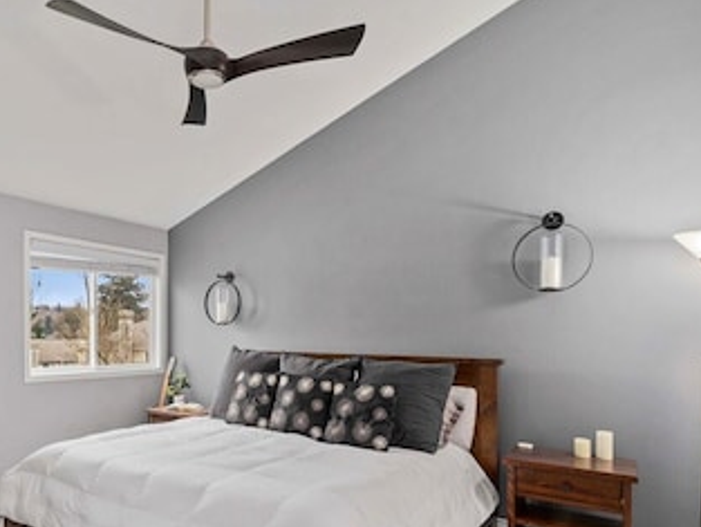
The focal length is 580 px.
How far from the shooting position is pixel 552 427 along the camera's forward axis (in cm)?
374

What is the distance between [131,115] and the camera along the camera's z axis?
365cm

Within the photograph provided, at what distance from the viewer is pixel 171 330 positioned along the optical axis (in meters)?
5.35

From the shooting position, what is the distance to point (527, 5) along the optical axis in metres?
4.10

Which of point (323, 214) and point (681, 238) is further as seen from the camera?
point (323, 214)

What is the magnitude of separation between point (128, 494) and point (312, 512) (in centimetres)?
87

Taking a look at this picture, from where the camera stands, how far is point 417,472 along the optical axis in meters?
2.82

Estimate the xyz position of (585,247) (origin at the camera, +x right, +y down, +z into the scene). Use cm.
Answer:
(133, -6, 379)

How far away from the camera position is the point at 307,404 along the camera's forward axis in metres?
3.43

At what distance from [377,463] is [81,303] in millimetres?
3150

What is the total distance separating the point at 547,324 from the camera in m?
3.83

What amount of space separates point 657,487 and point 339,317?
220 centimetres

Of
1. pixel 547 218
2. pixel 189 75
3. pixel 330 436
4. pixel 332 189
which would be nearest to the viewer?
pixel 189 75

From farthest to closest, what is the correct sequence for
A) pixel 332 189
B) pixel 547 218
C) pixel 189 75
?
pixel 332 189, pixel 547 218, pixel 189 75

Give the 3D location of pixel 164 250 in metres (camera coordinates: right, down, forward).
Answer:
(-1.81, -0.12, 5.40)

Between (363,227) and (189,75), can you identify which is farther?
(363,227)

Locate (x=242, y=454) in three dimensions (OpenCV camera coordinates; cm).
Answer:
(-55, 96, 279)

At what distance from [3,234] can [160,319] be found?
1.72 m

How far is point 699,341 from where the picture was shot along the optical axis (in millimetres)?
3497

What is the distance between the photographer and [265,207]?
4932mm

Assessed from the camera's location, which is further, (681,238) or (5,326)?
(5,326)

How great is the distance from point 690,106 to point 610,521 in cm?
230

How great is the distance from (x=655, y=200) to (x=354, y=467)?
90.7 inches
